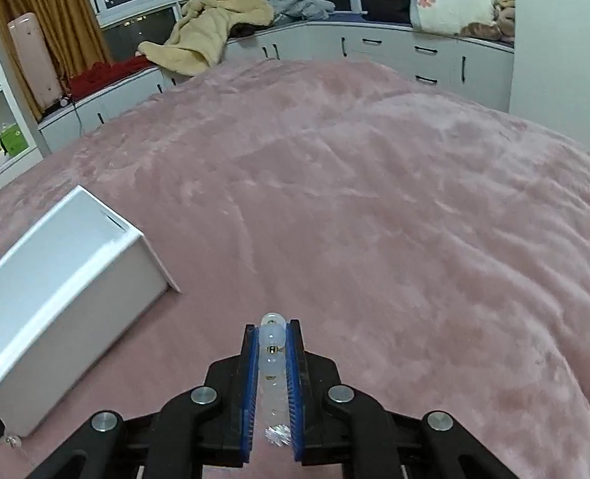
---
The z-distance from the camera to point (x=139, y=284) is 12.3 in.
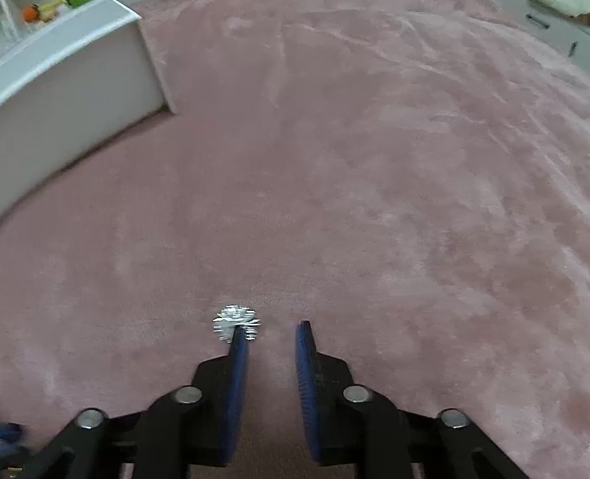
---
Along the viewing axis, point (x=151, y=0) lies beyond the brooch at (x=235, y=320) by 22.7 in.
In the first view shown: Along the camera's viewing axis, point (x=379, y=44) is 60.9 in out.
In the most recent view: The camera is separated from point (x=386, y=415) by 2.8 in.
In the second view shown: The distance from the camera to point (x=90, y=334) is 5.9 in.
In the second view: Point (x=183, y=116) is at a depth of 9.7 in.
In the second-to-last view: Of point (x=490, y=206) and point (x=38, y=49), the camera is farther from point (x=38, y=49).
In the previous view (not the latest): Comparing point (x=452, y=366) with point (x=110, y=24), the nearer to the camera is point (x=452, y=366).
